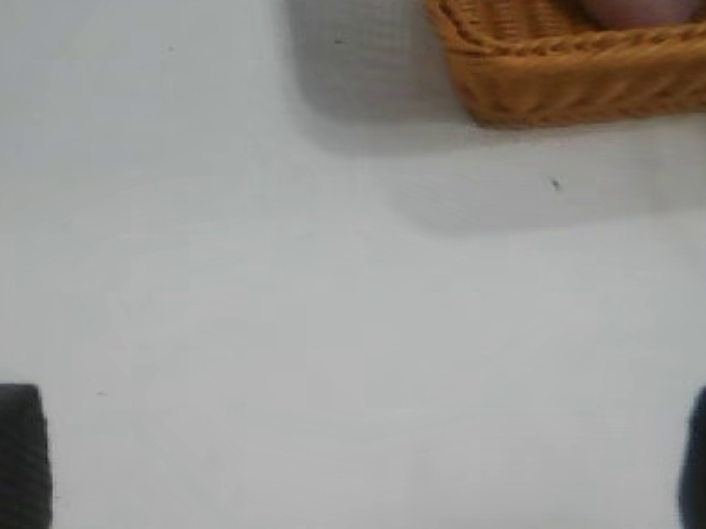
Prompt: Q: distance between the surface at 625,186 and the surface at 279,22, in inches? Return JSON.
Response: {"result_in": 7.9}

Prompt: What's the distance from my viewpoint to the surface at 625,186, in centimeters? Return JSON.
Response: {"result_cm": 43.0}

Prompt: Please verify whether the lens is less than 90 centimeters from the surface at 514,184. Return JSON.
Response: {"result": true}

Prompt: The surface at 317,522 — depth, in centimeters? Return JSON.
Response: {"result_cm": 34.2}

